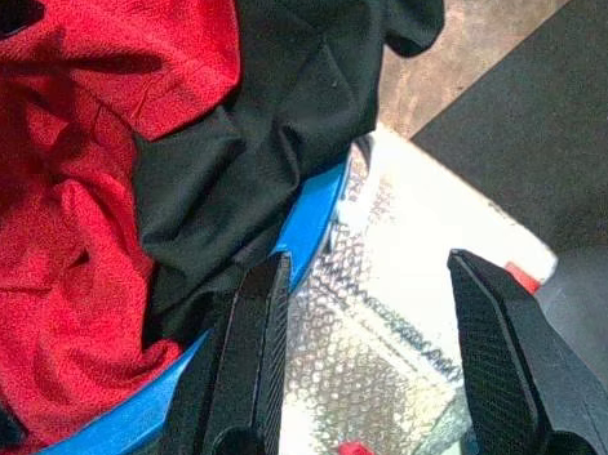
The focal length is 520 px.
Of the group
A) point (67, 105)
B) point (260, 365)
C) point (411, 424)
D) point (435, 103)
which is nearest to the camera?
point (260, 365)

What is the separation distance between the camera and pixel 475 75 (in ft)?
2.722

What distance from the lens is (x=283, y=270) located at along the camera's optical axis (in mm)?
110

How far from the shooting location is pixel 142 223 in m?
0.188

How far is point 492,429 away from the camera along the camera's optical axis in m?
0.085

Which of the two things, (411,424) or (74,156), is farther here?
(411,424)

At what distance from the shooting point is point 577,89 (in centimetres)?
81.5

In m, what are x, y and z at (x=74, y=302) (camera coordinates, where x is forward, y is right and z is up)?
(0.213, -0.092, -0.030)

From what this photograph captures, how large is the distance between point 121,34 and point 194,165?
0.059 meters

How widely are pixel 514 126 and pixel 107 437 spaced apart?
0.772 m

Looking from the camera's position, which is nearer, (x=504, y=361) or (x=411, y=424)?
(x=504, y=361)

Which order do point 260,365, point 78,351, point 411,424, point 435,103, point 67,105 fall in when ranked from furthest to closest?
point 435,103 > point 411,424 > point 67,105 > point 78,351 > point 260,365

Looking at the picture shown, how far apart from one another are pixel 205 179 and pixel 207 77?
4.2 centimetres

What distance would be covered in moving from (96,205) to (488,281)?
17.2 centimetres

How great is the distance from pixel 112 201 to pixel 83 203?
0.012 m

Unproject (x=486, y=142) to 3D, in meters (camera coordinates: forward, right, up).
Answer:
(0.784, 0.281, 0.131)

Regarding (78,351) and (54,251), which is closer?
(78,351)

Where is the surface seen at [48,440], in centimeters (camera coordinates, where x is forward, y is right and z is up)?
(19.8, -9.4, -7.8)

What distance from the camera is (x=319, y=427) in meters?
0.460

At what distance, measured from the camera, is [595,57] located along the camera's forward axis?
83.8 centimetres

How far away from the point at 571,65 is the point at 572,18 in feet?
0.342

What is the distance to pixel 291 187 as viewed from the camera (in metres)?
0.184

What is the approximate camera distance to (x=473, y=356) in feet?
0.316
